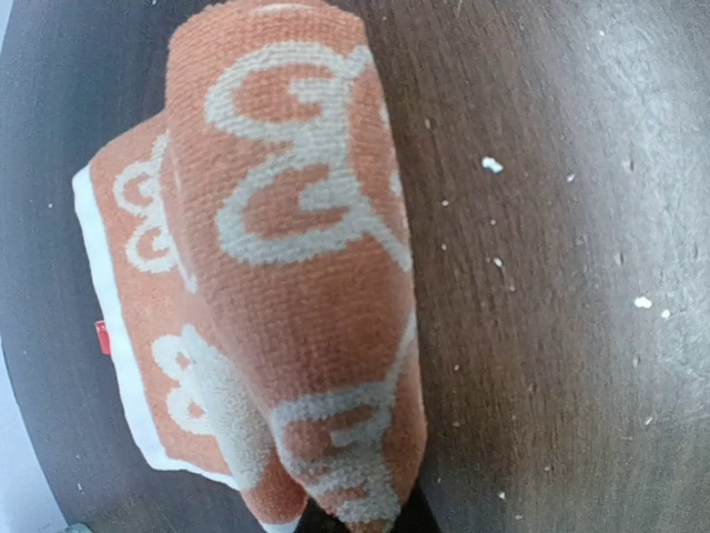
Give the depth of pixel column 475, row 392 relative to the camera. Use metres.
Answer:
0.092 m
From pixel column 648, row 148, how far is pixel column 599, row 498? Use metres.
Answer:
0.094 m
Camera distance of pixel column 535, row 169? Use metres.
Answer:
0.080 m
